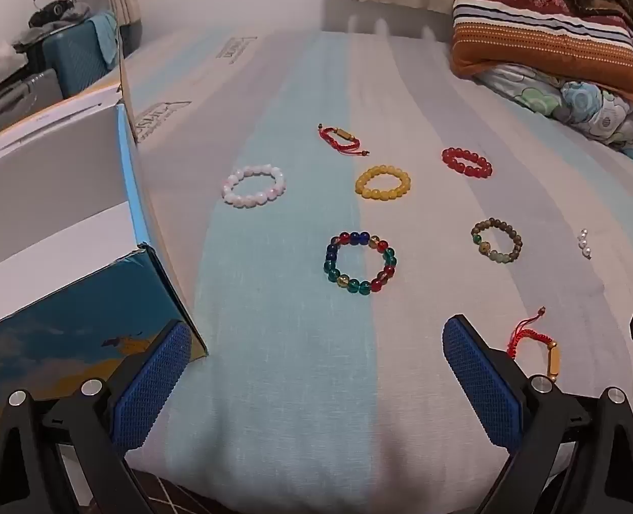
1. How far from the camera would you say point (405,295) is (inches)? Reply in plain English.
Somewhere near 9.9 in.
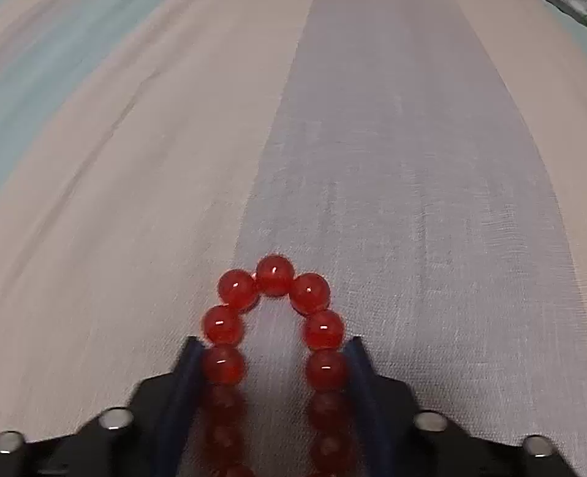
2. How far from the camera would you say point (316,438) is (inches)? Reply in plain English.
Somewhere near 3.9 in.
